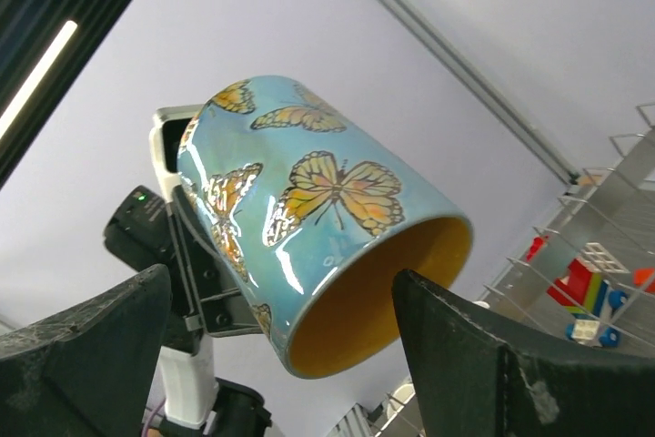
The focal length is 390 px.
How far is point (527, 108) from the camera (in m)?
0.79
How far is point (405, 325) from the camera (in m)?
0.13
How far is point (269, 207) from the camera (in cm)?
13.2
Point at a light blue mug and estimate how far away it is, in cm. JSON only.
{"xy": [321, 214], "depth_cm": 11.9}
